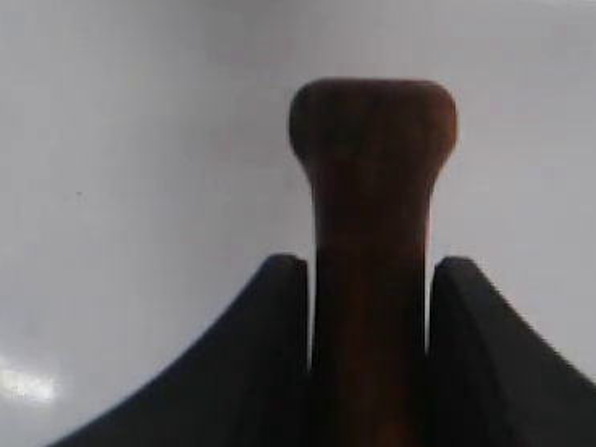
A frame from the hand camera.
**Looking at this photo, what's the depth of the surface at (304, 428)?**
roughly 7.3 cm

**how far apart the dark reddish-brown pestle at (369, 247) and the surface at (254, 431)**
roughly 3.7 cm

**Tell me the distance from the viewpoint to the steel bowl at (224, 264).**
no steel bowl visible

